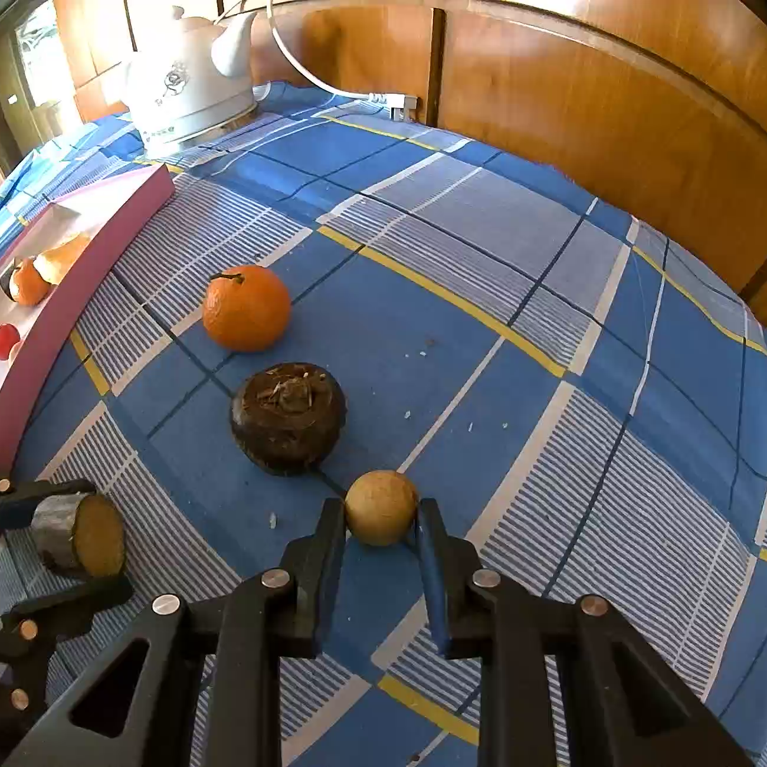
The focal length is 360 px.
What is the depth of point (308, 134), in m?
0.27
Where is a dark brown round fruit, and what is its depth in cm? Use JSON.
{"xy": [288, 418], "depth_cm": 12.7}
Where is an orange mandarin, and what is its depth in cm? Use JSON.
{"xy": [247, 307], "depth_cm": 14.2}
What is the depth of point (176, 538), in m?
0.12
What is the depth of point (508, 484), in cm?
14.0
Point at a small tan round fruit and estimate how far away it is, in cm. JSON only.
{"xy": [382, 506], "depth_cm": 11.3}
